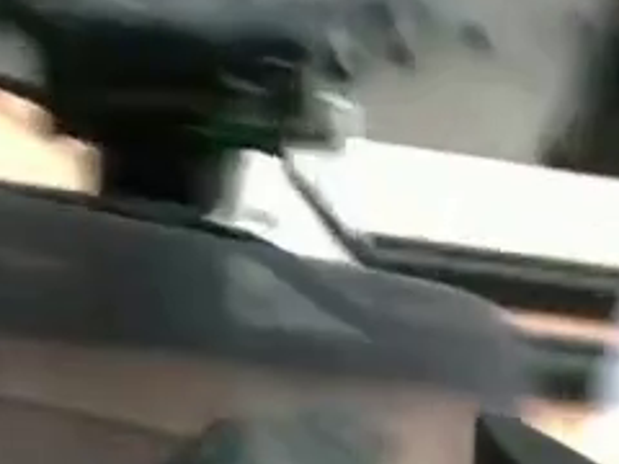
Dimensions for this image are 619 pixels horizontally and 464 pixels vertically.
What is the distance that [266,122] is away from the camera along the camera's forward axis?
27.4cm

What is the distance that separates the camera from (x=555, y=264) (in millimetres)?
366

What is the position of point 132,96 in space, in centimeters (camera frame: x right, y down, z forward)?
(-5.2, -3.9, 24.8)

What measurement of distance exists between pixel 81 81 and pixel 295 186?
0.174m

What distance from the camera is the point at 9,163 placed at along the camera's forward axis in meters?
0.403

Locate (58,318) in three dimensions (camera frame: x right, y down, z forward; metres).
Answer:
(-0.084, 0.029, 0.274)

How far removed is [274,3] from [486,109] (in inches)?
93.61

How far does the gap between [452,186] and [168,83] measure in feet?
0.780

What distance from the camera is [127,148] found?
0.278 m

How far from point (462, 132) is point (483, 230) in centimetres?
202.4

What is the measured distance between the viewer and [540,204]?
451 mm

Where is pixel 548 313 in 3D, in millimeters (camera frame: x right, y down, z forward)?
(101, 35, 359)

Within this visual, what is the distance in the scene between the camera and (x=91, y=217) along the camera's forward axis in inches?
10.39

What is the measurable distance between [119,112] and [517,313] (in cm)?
19.2

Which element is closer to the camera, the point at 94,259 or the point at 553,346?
the point at 94,259

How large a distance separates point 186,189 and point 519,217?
0.214 meters

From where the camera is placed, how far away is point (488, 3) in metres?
3.318

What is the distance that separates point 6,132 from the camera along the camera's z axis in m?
0.425

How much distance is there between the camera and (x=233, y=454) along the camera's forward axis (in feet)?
0.298
